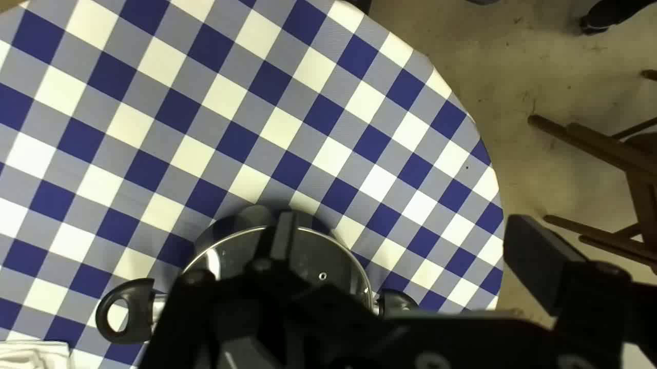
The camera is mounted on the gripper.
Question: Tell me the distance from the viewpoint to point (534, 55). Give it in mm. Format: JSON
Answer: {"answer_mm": 1245}

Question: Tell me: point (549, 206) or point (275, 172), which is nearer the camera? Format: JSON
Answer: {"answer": "point (275, 172)"}

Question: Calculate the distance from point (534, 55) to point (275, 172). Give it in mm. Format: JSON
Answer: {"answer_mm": 1131}

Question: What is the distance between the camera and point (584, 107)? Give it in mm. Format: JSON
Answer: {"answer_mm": 1333}

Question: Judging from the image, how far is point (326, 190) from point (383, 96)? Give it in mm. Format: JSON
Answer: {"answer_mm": 149}

